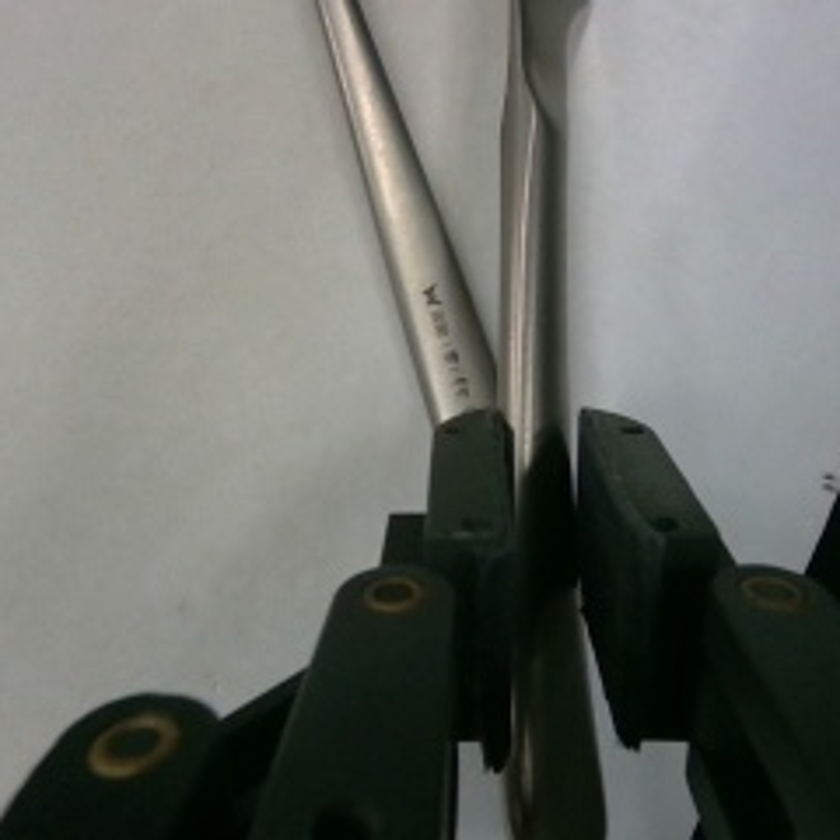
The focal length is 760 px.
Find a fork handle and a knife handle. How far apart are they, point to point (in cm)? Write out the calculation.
Fork handle: at (411, 225), depth ≈ 12.9 cm
Knife handle: at (533, 264), depth ≈ 11.6 cm
Gap across the image ≈ 2.2 cm
Depth gap = 12.9 - 11.6 = 1.3 cm
Total distance = sqrt(gap across the image^2 + depth gap^2) = sqrt(2.2^2 + 1.3^2) = 2.6 cm
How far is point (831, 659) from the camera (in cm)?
5.2
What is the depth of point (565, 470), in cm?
10.3
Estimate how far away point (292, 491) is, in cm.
12.5
